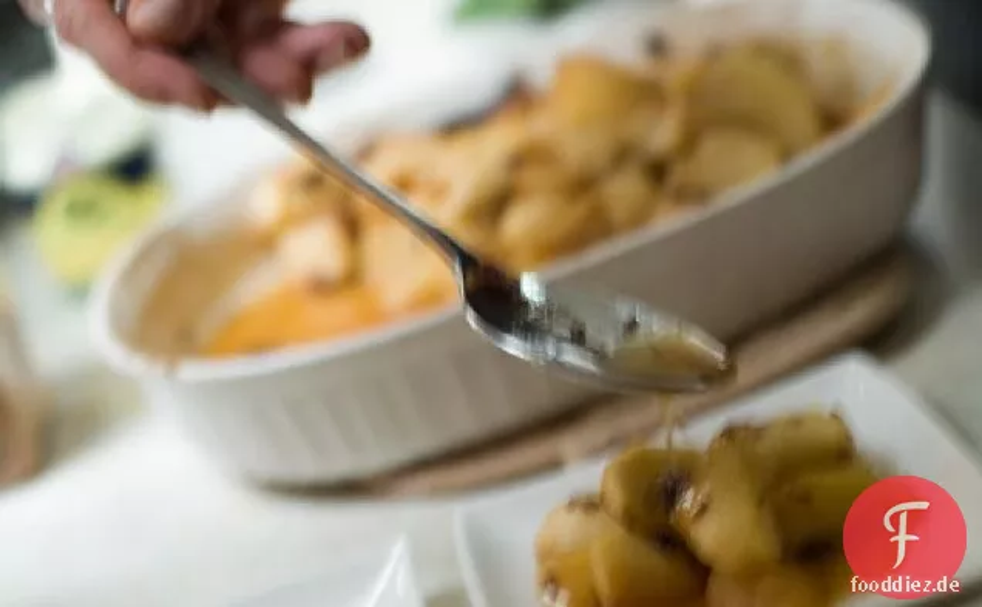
1. depth from camera for the metal spoon @ column 521, row 301
Use a full sentence.
Measured from the camera, the metal spoon @ column 521, row 301 is 432 mm away.
2. Work out how far the spoon handle @ column 318, row 152 is from the camera's viewpoint. Use a full sentence.
From the viewpoint of this photo, the spoon handle @ column 318, row 152 is 454 mm away.
3. how far away is the spoon handle @ column 318, row 152 from the metal spoon @ column 521, row 301
Use a full sentence.
The actual distance between the metal spoon @ column 521, row 301 and the spoon handle @ column 318, row 152 is close to 67 mm.
